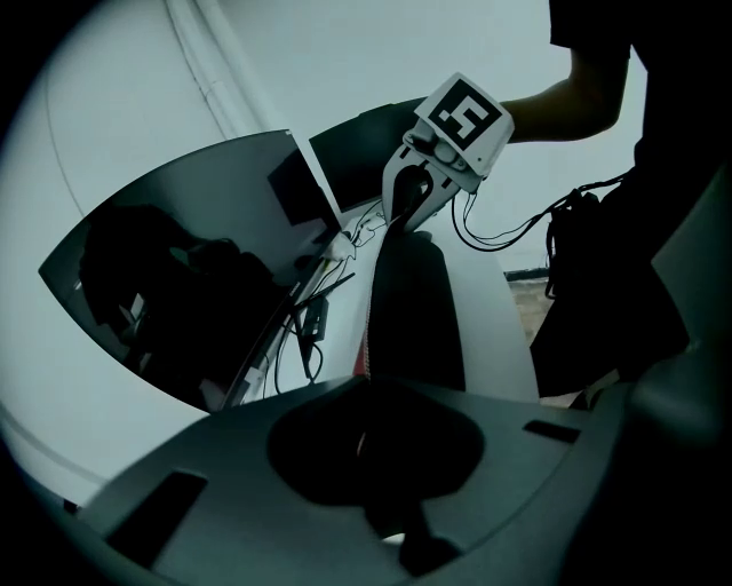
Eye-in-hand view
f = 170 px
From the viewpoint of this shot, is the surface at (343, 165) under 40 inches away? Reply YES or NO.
YES
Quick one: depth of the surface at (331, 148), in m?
0.535 metres
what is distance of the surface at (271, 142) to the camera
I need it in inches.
12.9 inches
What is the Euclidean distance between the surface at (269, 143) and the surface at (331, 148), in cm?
29.3 centimetres
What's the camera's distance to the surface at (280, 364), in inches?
15.5 inches
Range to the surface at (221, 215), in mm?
247 millimetres
